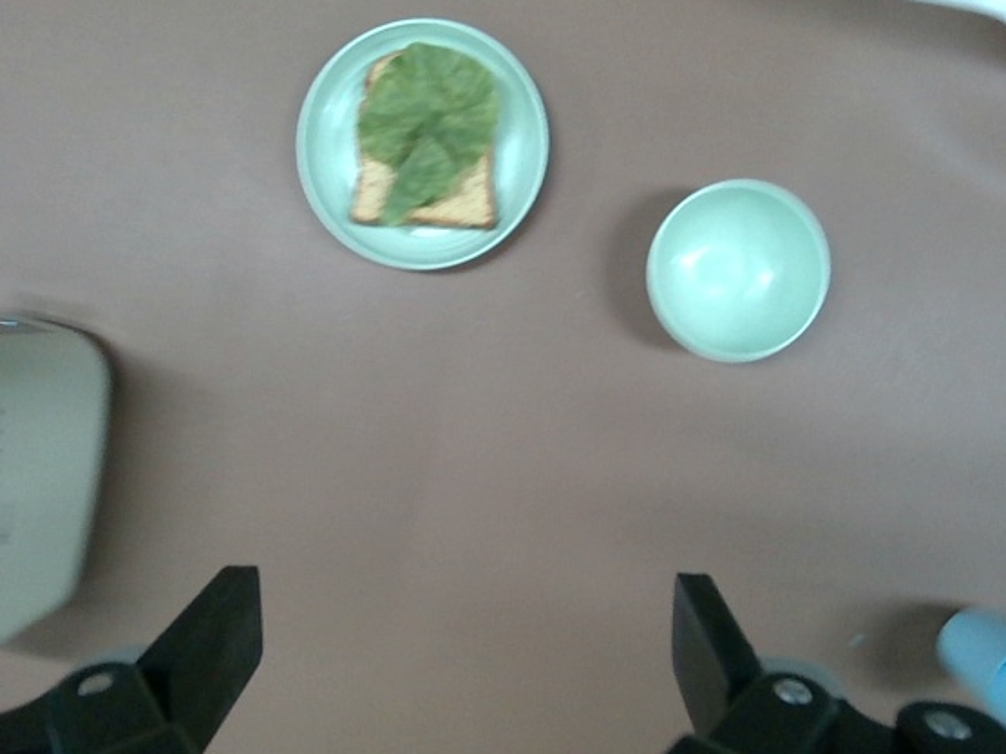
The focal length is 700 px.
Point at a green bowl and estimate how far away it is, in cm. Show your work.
Pixel: (737, 261)
Endpoints: (672, 335), (803, 205)
Span in pixels = sqrt((803 - 672)^2 + (335 - 205)^2) = 185 px
Real span ≈ 13.8 cm
Distance from the camera = focal length * real span / span in pixels = 700 * 13.8 / 185 = 52.2 cm
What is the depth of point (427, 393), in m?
0.592
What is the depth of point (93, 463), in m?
0.575
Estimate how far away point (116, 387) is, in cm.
59.7
